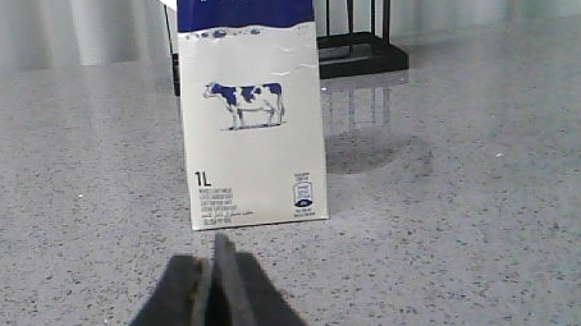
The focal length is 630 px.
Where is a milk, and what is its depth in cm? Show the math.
Position in the image: (247, 64)
Edges: (179, 51), (315, 41)
Size in the image = √((315 − 179)² + (51 − 41)²) = 136 px
True size ≈ 6.5 cm
Distance from the camera = focal length × true size ÷ size in the image = 630 × 6.5 ÷ 136 = 30.1 cm
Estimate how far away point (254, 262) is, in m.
0.113
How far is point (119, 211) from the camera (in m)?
0.375
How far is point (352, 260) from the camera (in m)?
0.299
